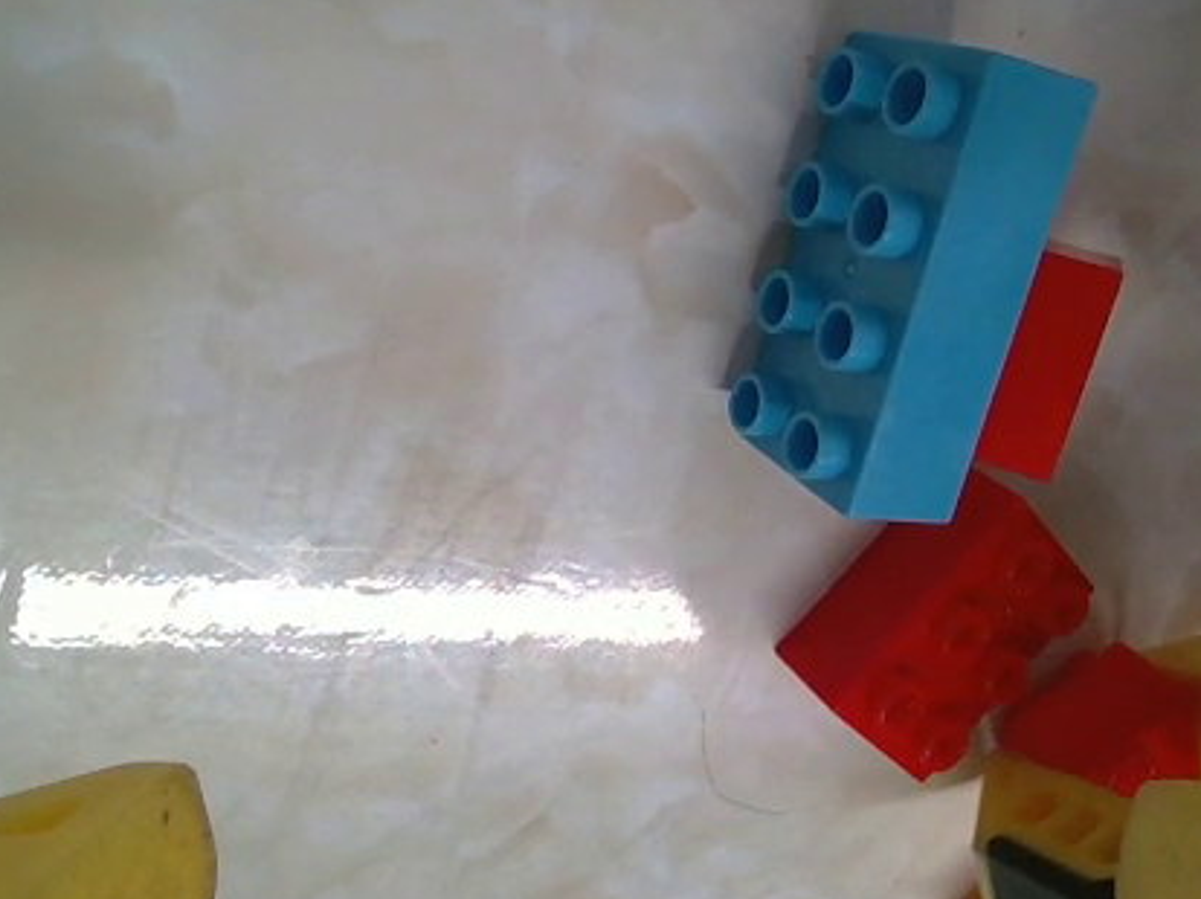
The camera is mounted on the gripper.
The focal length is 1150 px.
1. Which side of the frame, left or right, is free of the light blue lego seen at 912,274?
left
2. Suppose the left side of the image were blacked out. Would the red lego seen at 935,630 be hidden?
no
